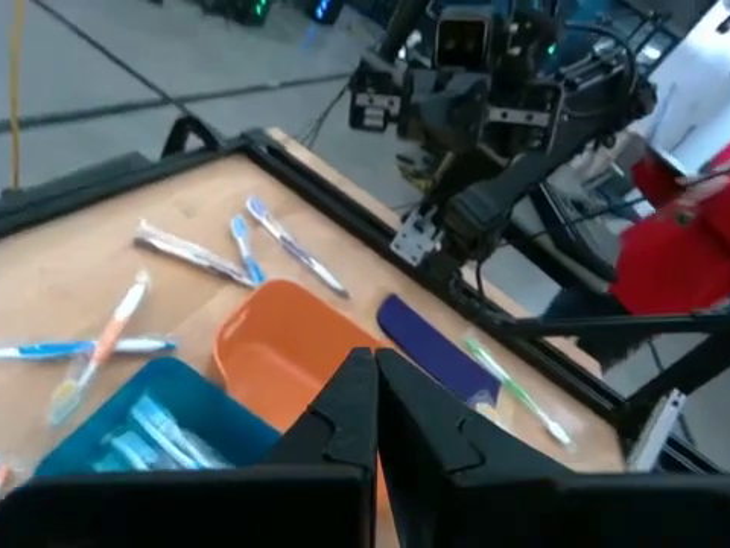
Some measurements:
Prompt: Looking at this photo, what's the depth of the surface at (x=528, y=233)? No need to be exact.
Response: Estimated at 1111 millimetres.

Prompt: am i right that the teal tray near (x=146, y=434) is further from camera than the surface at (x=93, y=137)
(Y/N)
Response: N

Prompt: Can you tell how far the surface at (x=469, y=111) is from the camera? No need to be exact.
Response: Roughly 416 millimetres.

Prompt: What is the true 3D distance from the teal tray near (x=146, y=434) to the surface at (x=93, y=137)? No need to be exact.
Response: approx 2215 millimetres

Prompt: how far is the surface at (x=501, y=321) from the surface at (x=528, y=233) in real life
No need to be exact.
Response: Around 402 millimetres, point to point.

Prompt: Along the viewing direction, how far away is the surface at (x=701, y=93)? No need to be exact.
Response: Close to 5065 millimetres.

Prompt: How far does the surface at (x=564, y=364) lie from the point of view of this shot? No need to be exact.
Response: It's about 827 millimetres away.

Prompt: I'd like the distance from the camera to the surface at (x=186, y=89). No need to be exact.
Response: I'd estimate 3014 millimetres.

